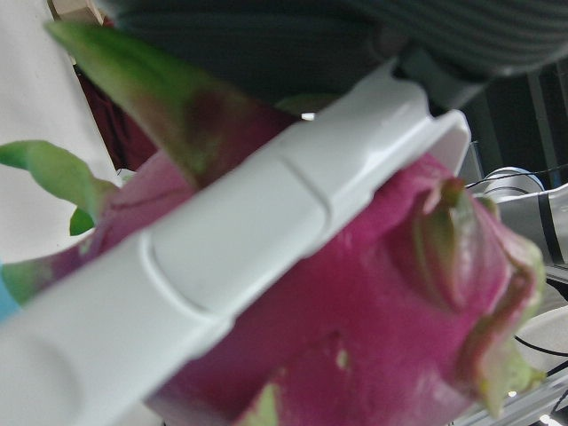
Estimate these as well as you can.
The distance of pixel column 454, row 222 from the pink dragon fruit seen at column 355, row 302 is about 25 mm.
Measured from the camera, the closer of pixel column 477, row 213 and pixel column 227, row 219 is pixel column 227, row 219.
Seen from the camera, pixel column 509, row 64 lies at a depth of 67 mm.
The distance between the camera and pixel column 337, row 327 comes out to 80 mm.
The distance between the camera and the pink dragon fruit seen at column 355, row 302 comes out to 80 mm.
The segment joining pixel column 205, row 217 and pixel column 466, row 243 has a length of 53 mm.
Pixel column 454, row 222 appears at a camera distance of 81 mm.
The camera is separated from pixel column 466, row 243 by 82 mm.
